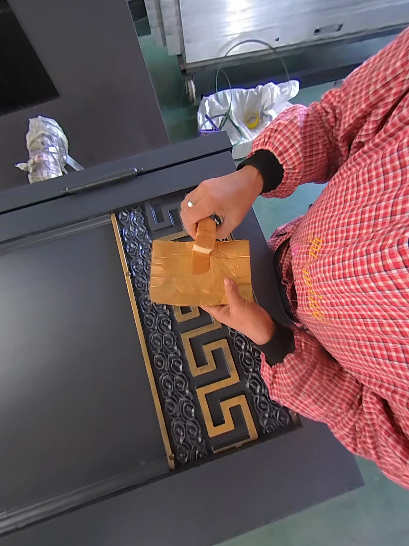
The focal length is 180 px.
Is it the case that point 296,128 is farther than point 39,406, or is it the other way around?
point 39,406

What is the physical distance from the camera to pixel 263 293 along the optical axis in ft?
1.291

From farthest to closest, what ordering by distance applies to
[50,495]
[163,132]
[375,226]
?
[163,132] → [50,495] → [375,226]

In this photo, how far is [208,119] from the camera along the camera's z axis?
1246 mm

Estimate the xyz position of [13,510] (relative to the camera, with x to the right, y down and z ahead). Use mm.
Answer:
(-359, 446, 331)

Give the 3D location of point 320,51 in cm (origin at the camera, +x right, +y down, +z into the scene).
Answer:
(91.4, -174.0, 138.2)

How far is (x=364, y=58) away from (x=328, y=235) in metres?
2.378

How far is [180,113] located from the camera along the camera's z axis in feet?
4.849

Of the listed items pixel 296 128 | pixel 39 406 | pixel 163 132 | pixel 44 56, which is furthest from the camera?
pixel 163 132

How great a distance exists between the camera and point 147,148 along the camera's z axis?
1.696 meters

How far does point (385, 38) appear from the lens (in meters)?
1.320

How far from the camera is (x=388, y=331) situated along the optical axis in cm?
15.8

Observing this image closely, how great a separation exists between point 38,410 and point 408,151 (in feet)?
2.871

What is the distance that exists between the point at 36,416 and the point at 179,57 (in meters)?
2.280

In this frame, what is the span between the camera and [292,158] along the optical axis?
0.229 metres

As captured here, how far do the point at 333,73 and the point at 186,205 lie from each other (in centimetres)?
227.5

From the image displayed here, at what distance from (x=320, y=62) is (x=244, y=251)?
2202 mm

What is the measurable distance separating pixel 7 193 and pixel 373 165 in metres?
0.716

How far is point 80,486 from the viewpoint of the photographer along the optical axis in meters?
0.341

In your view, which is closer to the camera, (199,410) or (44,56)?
(199,410)

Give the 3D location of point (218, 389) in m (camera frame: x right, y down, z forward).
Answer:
(0.029, 0.239, 0.361)

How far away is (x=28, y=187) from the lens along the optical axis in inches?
17.29

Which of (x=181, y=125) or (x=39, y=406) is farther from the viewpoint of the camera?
(x=181, y=125)
